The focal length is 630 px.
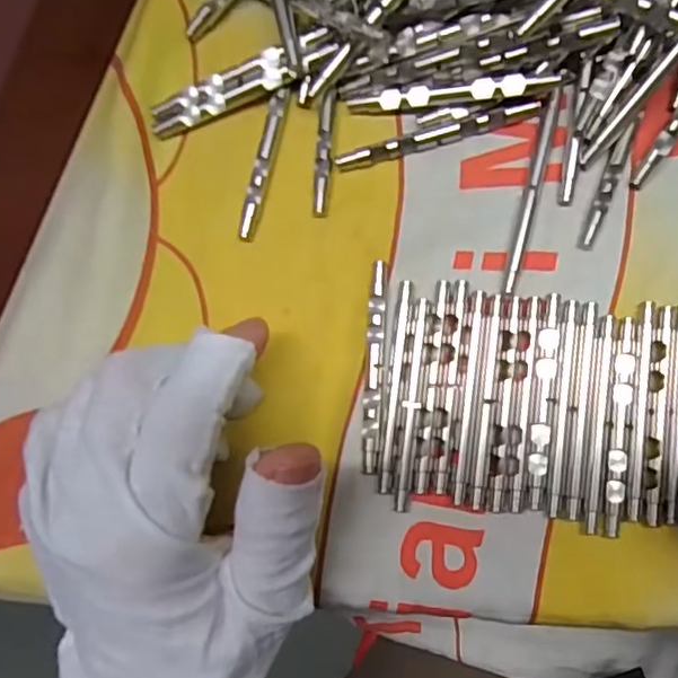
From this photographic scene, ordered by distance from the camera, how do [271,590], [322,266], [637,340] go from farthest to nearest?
[322,266] → [637,340] → [271,590]

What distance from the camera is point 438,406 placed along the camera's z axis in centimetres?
20.0

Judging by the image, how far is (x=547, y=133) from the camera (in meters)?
0.206

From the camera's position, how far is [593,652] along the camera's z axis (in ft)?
0.873

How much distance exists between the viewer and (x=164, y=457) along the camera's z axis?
163 mm

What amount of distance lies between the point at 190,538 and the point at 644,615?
14.0cm

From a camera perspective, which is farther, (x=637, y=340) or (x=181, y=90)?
(x=181, y=90)

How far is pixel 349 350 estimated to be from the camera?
0.209 metres

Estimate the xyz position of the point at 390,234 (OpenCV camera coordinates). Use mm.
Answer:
(18, -34, 214)

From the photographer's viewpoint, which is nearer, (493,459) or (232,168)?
(493,459)

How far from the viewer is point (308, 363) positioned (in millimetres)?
210

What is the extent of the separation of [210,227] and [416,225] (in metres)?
0.070

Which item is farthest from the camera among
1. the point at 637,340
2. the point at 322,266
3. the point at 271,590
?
the point at 322,266

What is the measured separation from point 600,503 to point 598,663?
0.416 feet

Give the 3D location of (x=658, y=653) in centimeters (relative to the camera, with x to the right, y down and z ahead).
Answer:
(14.0, 13.8, 25.6)

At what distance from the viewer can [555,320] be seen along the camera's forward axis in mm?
198

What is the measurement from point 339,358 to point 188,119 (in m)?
0.095

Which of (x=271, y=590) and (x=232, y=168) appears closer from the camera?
(x=271, y=590)

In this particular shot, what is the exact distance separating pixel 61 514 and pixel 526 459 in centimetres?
13.3

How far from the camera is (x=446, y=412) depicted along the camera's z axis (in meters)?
0.200

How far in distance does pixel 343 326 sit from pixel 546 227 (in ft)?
0.242

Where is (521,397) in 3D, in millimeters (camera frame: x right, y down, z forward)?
(58, 19, 196)

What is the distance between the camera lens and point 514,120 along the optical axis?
21.0 cm
